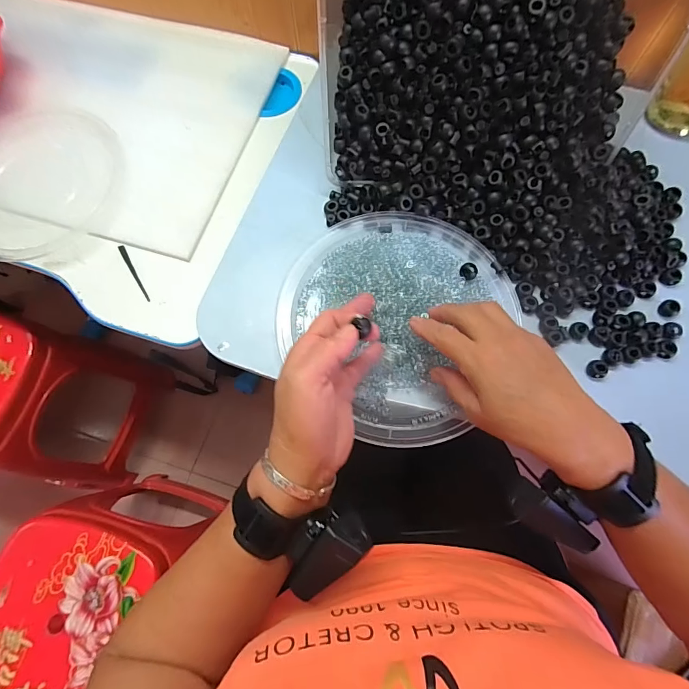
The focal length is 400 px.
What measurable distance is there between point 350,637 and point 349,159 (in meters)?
0.41

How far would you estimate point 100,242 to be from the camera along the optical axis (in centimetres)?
50.8

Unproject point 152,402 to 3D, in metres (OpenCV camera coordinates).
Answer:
(-0.536, 0.162, 1.117)

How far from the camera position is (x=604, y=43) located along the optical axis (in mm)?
373

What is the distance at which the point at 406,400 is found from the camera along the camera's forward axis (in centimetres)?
38.1

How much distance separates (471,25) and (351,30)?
115 mm

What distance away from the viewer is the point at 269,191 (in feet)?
1.48

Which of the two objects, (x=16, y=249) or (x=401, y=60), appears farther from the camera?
(x=16, y=249)

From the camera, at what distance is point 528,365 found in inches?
11.48

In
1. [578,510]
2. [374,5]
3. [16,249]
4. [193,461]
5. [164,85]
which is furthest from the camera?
[193,461]

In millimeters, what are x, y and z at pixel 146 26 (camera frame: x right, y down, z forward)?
(-286, -460, 579)

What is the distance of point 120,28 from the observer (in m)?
0.57

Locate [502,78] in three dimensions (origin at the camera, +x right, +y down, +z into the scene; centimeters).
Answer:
(15.3, -25.7, 38.7)

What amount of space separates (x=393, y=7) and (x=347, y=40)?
53 mm

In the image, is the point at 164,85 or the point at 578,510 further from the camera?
the point at 164,85

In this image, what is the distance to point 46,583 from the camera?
60.1 centimetres

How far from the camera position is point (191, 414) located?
1121 mm

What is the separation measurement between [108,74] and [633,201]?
68.5cm

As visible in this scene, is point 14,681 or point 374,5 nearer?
point 374,5

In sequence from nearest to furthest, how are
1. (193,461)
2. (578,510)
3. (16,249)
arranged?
(578,510), (16,249), (193,461)

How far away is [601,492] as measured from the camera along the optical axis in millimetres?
287

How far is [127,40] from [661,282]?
0.75m

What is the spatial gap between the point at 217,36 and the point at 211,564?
27.13 inches
